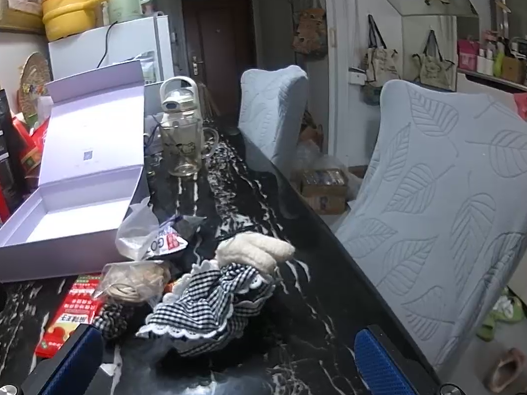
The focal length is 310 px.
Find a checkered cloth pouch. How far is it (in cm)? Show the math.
Pixel: (211, 313)
Opposite edges: (176, 350), (241, 264)
Size in the image = √((241 - 176)² + (350 - 264)²) = 108 px
Physical size ≈ 9.1 cm
Depth = focal length × physical size / size in the image = 310 × 9.1 / 108 = 26.1 cm
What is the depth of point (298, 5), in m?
2.428
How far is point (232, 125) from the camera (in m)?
1.015
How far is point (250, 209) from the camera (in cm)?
47.8
